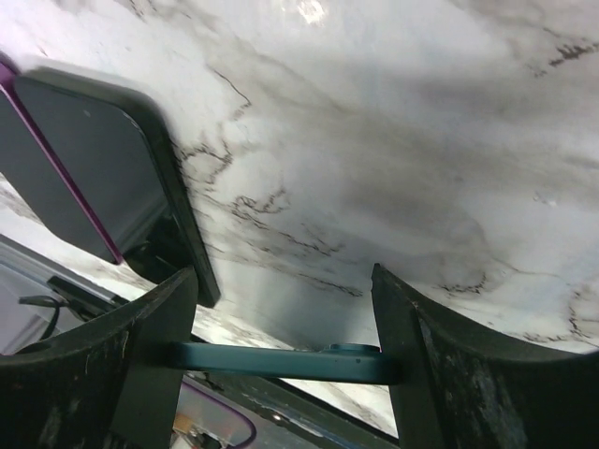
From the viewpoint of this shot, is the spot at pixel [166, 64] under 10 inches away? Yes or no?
yes
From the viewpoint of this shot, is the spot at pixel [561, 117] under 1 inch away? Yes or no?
no
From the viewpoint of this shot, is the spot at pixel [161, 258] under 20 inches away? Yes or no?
yes
